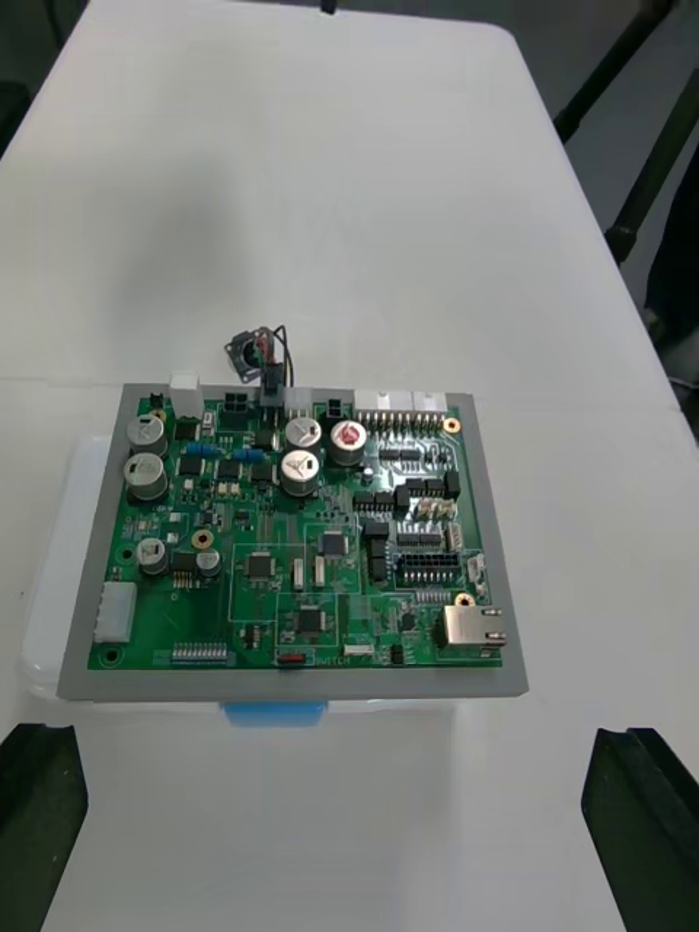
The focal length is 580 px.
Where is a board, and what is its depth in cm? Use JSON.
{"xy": [385, 574], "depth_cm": 25.9}
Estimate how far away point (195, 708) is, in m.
0.356
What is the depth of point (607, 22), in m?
3.066
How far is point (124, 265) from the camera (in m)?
0.578
